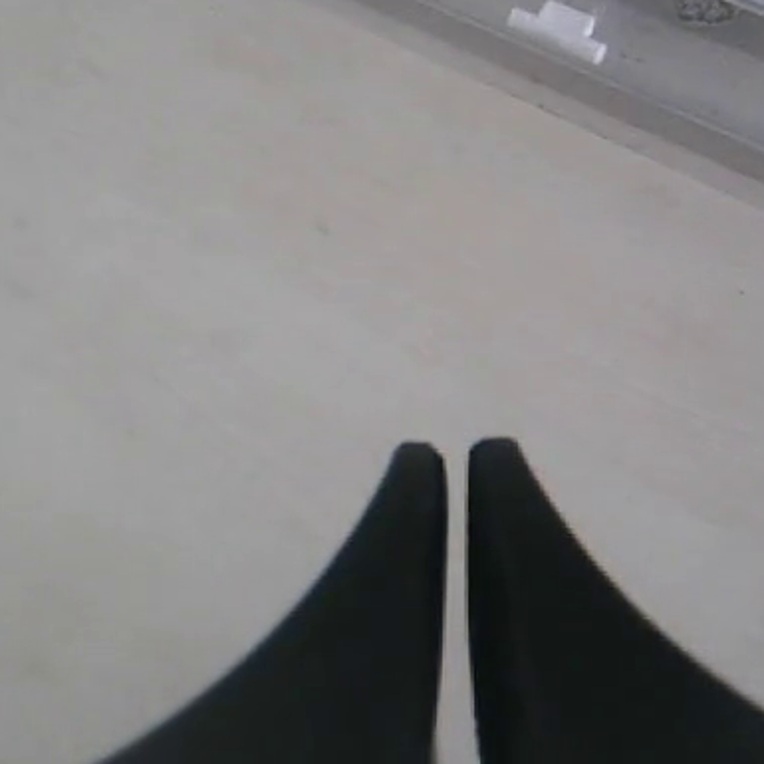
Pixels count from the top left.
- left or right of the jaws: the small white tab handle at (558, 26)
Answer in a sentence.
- To bring the tool in line with the small white tab handle at (558, 26), nudge it right.
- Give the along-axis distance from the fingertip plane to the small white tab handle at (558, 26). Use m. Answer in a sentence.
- To be level with the small white tab handle at (558, 26), the gripper must still advance 0.180 metres.
